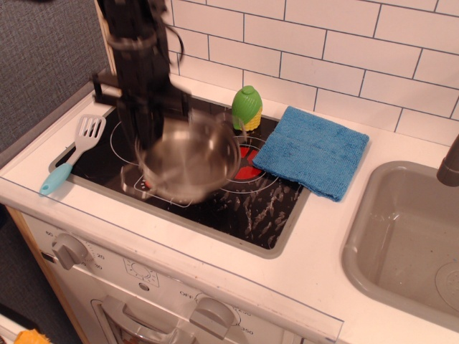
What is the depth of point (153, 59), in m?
0.382
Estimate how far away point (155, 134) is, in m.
0.430
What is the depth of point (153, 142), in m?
0.418
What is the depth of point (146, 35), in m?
0.362
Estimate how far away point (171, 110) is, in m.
0.396
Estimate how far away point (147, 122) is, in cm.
40.0
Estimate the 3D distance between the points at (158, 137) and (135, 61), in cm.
9.1
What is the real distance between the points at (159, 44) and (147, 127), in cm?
7.6
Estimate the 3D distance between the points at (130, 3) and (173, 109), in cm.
9.9
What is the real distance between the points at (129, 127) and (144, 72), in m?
0.064
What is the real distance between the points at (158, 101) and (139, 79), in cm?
3.0
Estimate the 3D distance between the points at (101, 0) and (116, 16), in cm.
1.8
